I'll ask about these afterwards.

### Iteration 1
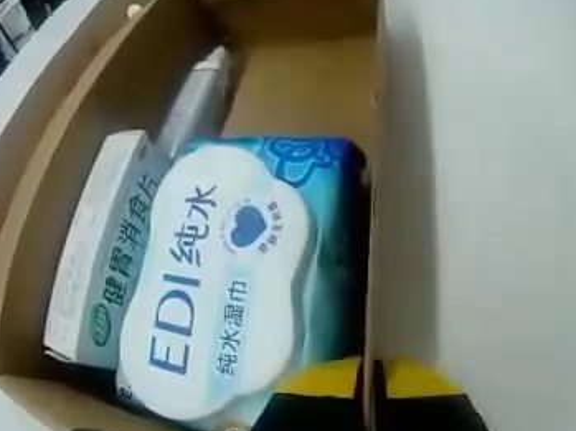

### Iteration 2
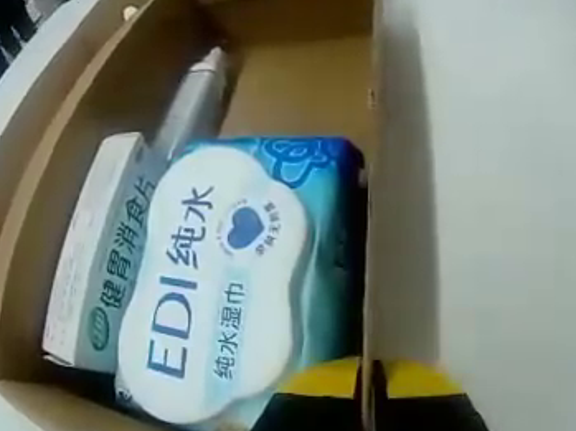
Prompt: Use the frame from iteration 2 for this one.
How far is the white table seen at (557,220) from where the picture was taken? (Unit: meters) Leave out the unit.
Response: 0.152

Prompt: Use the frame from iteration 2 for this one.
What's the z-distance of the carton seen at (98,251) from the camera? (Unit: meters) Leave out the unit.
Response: 0.140

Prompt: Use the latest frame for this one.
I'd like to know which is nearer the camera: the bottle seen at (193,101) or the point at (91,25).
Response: bottle seen at (193,101)

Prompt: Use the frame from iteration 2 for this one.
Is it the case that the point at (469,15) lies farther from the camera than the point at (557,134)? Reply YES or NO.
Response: YES.

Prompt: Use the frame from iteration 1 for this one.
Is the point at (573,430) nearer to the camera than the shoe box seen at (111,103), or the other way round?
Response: point at (573,430)

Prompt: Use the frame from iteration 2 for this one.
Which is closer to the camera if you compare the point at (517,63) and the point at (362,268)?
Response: point at (362,268)

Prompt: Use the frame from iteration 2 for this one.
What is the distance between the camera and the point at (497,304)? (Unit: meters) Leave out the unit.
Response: 0.145

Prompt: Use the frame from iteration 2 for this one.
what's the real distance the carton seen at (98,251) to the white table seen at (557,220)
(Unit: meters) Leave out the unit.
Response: 0.235

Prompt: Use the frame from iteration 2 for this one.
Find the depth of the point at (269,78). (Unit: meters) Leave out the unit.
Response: 0.249

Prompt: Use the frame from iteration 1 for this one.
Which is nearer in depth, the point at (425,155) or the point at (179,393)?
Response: point at (179,393)

